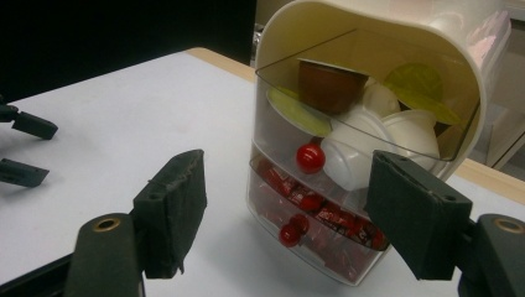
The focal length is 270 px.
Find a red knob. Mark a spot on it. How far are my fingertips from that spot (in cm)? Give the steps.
Where the fingertips would meet: pixel (283, 164), depth ≈ 11.2 cm
Red knob: pixel (311, 159), depth ≈ 14.9 cm
Forward = object depth − fingertip depth = 14.9 − 11.2 = 3.7 cm
Right of the fingertips ≈ 1.8 cm
Down from the fingertips ≈ -0.1 cm
Distance = √(forward² + right² + down²) = √(3.7² + 1.8² + (-0.1)²) = 4.1 cm
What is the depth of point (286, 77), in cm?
19.6
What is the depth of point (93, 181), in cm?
30.1
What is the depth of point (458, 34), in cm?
11.1
